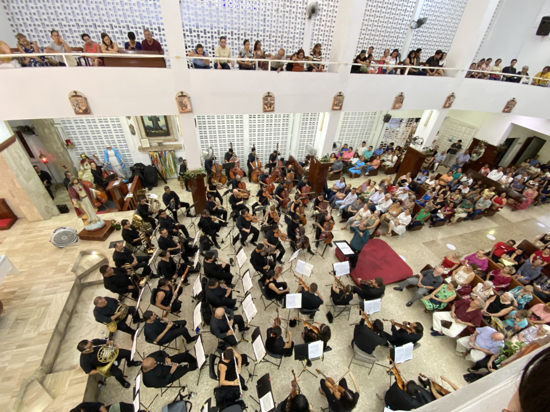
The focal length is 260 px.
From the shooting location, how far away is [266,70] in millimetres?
8612

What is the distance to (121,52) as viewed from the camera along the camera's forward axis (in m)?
7.40

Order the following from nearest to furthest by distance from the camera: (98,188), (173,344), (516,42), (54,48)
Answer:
(173,344) < (54,48) < (98,188) < (516,42)

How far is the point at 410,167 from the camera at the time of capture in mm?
12242

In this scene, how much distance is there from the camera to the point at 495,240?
9.58m

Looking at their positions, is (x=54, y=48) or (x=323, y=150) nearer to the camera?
(x=54, y=48)

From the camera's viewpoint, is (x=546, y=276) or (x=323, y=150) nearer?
(x=546, y=276)

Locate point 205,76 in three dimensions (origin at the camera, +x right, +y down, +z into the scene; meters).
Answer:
(-2.03, -3.82, 7.70)

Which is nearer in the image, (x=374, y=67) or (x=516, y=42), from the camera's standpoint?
(x=374, y=67)

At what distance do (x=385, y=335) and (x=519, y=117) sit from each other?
13291 millimetres

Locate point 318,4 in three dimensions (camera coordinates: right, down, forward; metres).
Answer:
(1.56, -7.27, 9.48)

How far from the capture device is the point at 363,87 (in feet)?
31.2

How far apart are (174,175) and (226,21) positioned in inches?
250

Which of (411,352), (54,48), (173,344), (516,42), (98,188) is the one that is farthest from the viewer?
(516,42)

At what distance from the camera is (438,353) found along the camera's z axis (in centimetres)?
589

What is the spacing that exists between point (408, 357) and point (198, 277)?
4.70 m

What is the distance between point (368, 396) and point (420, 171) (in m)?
10.5

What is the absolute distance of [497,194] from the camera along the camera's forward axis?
37.3ft

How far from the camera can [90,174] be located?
30.4 feet

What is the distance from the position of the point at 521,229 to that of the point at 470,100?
219 inches

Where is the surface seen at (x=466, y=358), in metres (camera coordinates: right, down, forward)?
(4.16, 3.32, 5.72)

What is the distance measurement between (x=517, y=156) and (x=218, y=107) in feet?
51.7

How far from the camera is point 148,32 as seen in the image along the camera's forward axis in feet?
23.8
